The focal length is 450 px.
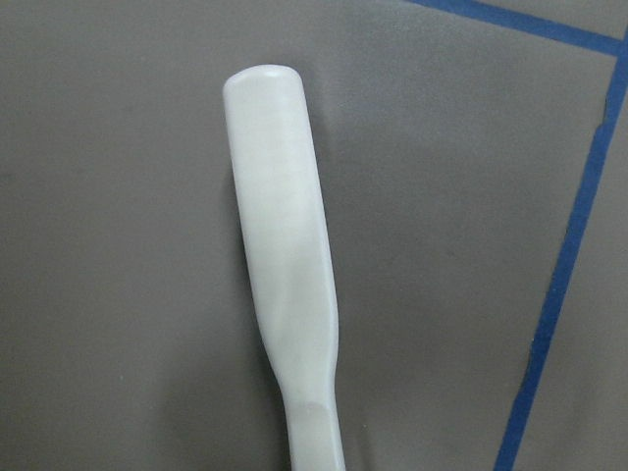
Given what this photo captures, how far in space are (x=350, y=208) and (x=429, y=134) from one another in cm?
6.1

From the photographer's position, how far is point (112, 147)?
0.270 m

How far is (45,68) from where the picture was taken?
0.894ft

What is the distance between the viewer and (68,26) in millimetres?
272

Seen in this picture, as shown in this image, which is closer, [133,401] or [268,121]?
[268,121]

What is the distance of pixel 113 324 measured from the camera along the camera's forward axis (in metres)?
0.269

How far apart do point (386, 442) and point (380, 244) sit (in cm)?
11.2

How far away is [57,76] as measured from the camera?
0.272 meters

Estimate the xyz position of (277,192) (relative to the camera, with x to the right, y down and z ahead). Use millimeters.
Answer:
(-19, -20, 221)

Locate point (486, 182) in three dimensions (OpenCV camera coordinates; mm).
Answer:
(96, -29, 256)

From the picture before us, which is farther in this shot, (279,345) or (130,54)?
(130,54)

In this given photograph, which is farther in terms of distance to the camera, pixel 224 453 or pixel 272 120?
pixel 224 453

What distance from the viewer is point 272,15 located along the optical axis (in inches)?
10.42

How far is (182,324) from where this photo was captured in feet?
0.873

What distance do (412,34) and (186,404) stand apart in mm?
251

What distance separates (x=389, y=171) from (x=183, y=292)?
5.46 inches

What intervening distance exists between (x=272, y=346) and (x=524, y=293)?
14.4 cm

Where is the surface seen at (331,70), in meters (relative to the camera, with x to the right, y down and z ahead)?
(0.009, -0.095, 0.262)

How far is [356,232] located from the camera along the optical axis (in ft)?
0.852

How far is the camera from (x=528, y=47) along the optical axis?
0.256 m
